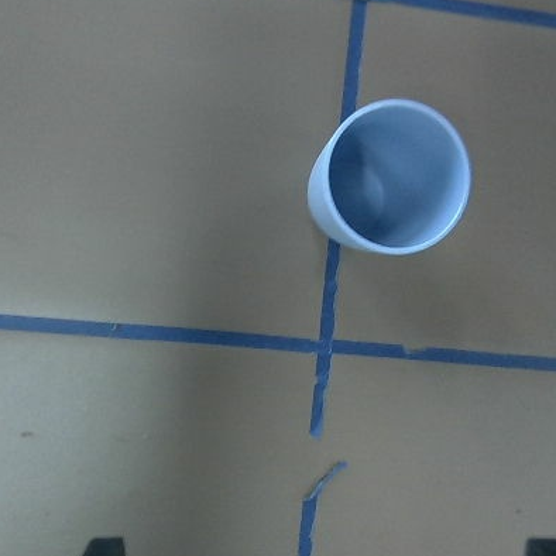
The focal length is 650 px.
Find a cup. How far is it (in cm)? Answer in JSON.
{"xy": [388, 179], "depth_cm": 42.9}
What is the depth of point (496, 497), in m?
0.47
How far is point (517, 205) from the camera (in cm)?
45.5
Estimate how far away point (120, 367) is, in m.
0.43
